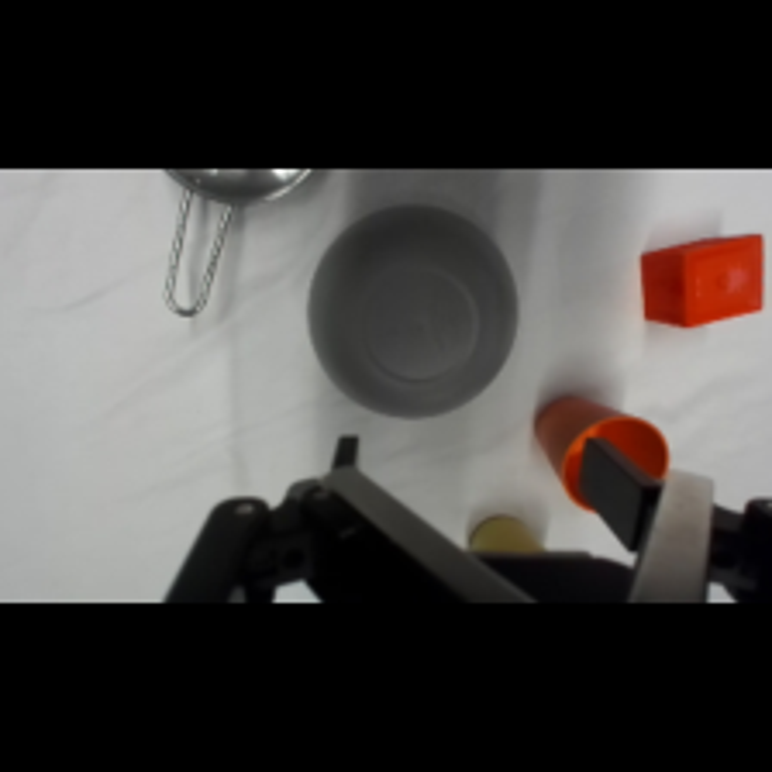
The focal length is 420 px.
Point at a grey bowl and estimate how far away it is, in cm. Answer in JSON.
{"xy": [415, 311], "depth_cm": 30.1}
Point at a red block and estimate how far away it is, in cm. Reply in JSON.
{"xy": [701, 280], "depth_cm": 30.9}
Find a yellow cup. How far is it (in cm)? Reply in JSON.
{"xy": [504, 532], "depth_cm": 38.9}
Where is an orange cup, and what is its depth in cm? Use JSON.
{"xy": [563, 432], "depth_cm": 33.4}
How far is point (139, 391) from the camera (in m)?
0.37
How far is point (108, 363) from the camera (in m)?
0.36
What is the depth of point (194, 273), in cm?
34.3
